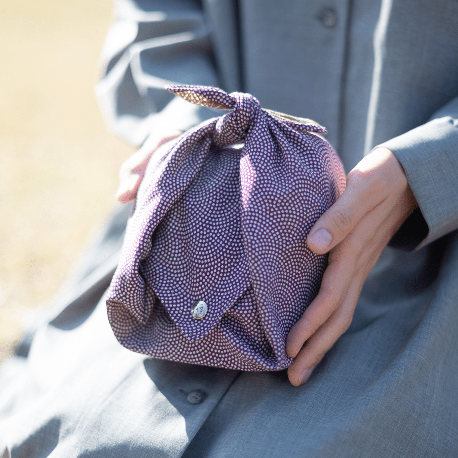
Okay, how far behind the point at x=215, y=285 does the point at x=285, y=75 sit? How much farther the point at x=285, y=75 is than the point at x=215, y=285 from the camera: 14.7 cm.
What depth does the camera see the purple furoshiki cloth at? The distance from the camera to the purple furoshiki cloth is 40.2 cm.
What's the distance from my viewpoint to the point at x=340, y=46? The depth of the point at x=340, y=46 is 51.7 cm.
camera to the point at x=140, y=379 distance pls The point at x=140, y=379 appears at a camera distance of 45.1 cm.
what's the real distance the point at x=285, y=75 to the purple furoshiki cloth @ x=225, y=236 The straight-line distance between the point at x=285, y=75 and the purple furoshiki cloth @ x=225, y=236 is 20.7 cm.
